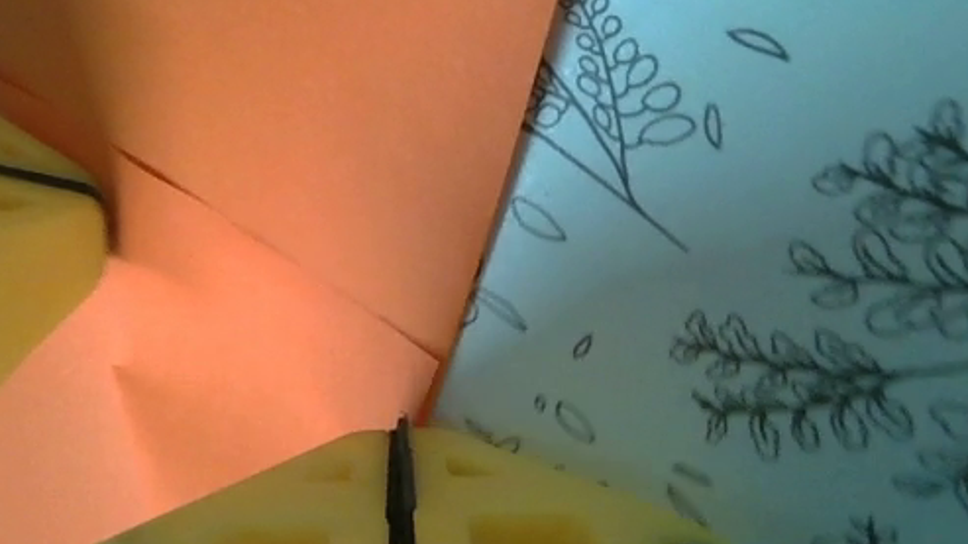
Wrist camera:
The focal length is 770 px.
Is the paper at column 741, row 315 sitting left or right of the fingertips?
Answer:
right
